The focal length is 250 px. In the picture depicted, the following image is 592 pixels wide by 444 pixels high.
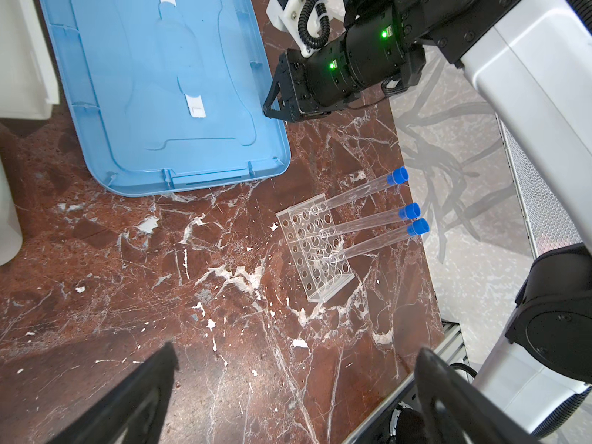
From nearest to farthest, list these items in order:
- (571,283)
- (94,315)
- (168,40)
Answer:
(571,283) → (94,315) → (168,40)

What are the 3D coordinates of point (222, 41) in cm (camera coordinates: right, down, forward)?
(-10.5, -23.9, 35.1)

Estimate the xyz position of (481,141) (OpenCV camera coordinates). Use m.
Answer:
(0.410, -0.167, 0.554)

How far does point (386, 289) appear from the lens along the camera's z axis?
1.608ft

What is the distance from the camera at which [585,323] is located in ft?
0.594

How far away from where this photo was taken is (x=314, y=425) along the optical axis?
0.345 meters

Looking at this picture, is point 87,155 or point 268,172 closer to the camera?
point 87,155

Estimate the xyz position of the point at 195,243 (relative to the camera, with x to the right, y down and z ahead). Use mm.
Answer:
(-118, 24, 291)

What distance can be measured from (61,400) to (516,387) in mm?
411

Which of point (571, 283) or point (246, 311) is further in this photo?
point (246, 311)

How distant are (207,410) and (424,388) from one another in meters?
0.268

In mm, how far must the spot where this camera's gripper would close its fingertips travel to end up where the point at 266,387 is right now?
264

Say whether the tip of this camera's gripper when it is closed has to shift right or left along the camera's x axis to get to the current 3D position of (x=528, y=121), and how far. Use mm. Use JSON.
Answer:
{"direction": "right", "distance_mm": 166}

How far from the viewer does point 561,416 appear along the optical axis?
233 millimetres

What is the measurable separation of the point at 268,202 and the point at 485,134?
1.683ft

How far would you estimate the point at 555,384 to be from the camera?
22.0cm

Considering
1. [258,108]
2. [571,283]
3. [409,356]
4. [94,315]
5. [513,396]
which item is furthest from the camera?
[409,356]

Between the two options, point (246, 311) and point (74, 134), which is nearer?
point (74, 134)

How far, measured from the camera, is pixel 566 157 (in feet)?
0.563

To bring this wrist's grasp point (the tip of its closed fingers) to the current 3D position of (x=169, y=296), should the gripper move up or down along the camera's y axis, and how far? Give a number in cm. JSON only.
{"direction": "down", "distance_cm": 2.4}

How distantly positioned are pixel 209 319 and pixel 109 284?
10.6cm

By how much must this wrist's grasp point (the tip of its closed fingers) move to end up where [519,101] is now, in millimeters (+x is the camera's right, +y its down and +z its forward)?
(159, -130, 82)

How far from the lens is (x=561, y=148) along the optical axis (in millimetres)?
172

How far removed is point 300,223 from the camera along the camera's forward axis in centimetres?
37.9

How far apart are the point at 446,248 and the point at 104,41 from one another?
73.7 cm

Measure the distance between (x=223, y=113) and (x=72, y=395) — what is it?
0.316 m

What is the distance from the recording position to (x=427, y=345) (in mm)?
543
